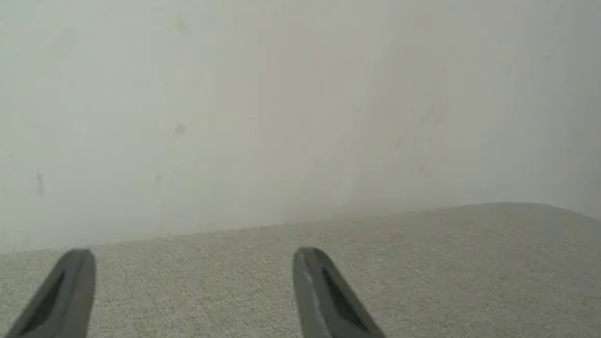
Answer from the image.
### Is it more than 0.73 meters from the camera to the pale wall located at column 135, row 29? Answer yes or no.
No.

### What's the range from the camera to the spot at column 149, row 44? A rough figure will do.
The spot at column 149, row 44 sits about 0.42 meters away.

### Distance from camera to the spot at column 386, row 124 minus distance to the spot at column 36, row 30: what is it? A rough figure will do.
0.24 meters farther.

